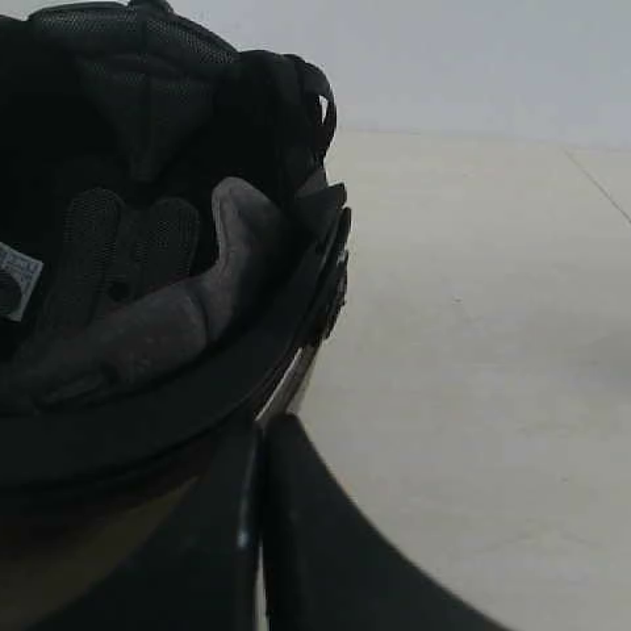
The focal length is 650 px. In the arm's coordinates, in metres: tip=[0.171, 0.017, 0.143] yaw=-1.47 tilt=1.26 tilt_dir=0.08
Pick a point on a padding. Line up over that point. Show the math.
Padding: pixel (117, 296)
Going straight down, the gripper lands: below the image
Error right in the image ~ -0.075 m
Error up in the image ~ 0.206 m
Image right, in the arm's axes = (cos(yaw), sin(yaw)) = (cos(-1.47), sin(-1.47)) = (0.101, -0.995)
Image up, in the arm's axes = (-sin(yaw), cos(yaw)) = (0.995, 0.101)
Move = error right * image right + error up * image up = -0.075 * (0.101, -0.995) + 0.206 * (0.995, 0.101) = (0.197, 0.095) m
Goal = tip + move = (0.171, 0.017) + (0.197, 0.095) = (0.368, 0.112) m
Distance to move = sqrt(0.197**2 + 0.095**2) = 0.219 m
Already lined up (within 0.02 m)? 0.219 >= 0.02, so no
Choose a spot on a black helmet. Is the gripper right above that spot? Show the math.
Black helmet: pixel (104, 263)
Going straight down, the gripper lands: below the image
Error right in the image ~ -0.084 m
Error up in the image ~ 0.222 m
Image right, in the arm's axes = (cos(yaw), sin(yaw)) = (cos(-1.47), sin(-1.47)) = (0.101, -0.995)
Image up, in the arm's axes = (-sin(yaw), cos(yaw)) = (0.995, 0.101)
Move = error right * image right + error up * image up = -0.084 * (0.101, -0.995) + 0.222 * (0.995, 0.101) = (0.212, 0.106) m
Goal = tip + move = (0.171, 0.017) + (0.212, 0.106) = (0.383, 0.123) m
Distance to move = sqrt(0.212**2 + 0.106**2) = 0.237 m
Lined up (within 0.02 m)? 0.237 >= 0.02, so no
